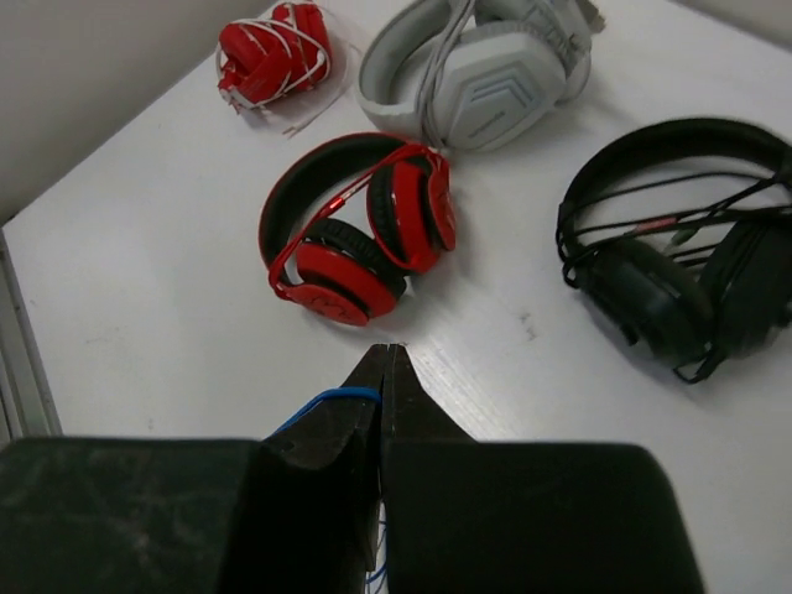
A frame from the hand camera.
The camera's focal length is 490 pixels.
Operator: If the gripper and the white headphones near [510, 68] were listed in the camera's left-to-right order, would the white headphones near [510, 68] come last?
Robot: Yes.
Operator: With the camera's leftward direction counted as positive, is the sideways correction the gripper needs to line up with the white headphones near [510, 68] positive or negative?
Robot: Negative.
